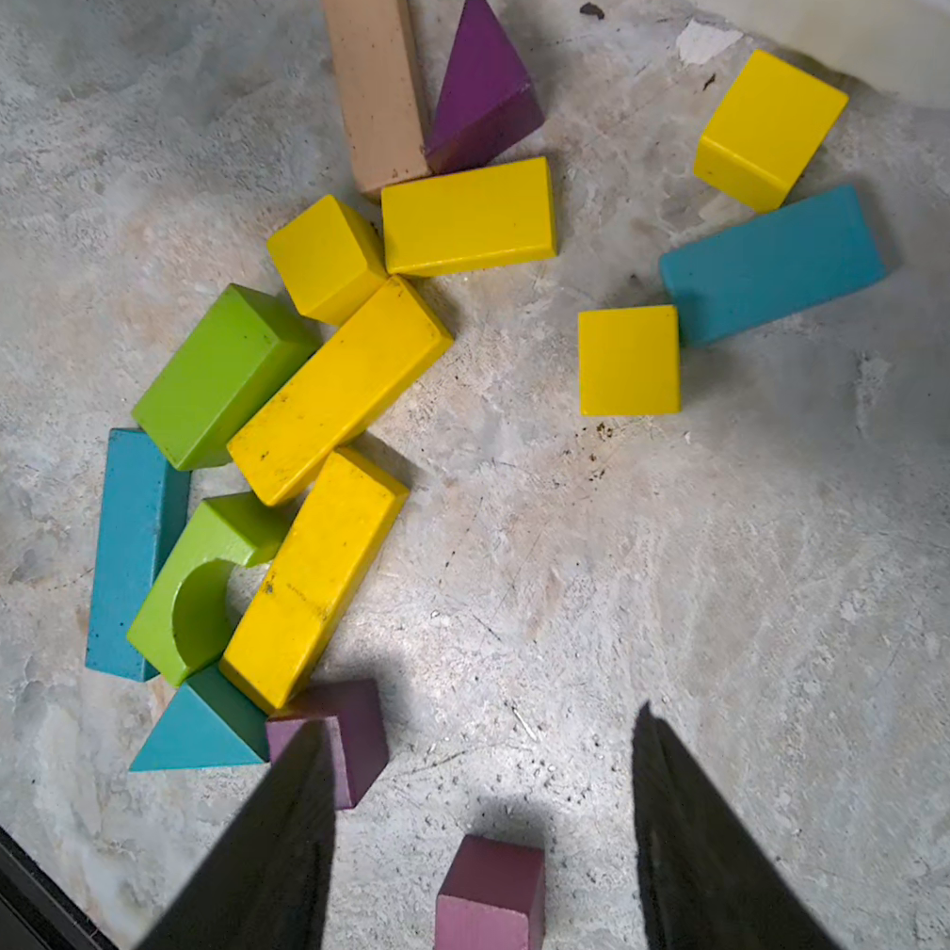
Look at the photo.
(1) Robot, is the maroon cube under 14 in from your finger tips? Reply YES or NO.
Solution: YES
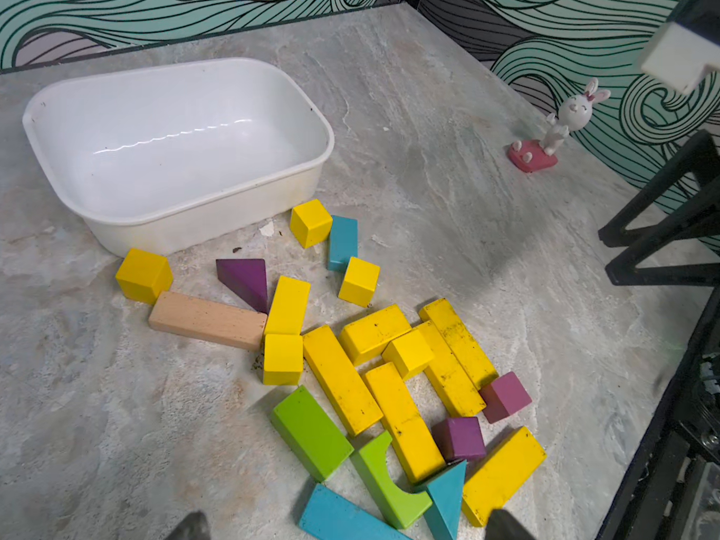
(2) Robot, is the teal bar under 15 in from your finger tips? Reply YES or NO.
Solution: YES
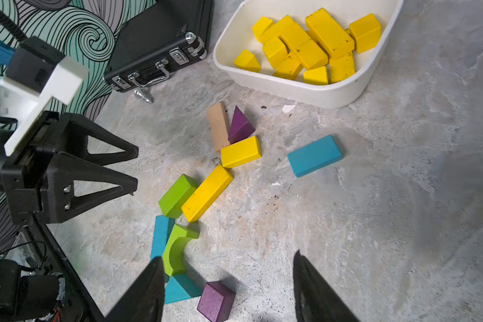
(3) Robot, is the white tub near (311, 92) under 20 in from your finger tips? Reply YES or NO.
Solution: YES
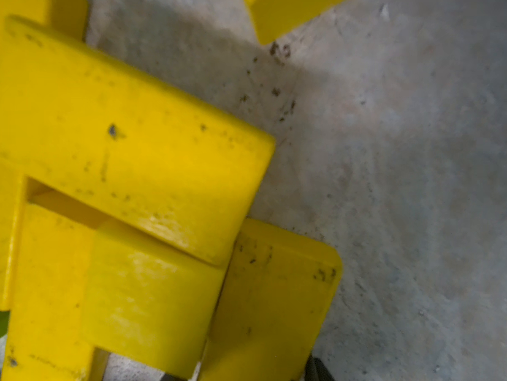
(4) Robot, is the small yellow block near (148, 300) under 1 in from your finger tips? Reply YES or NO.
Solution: NO
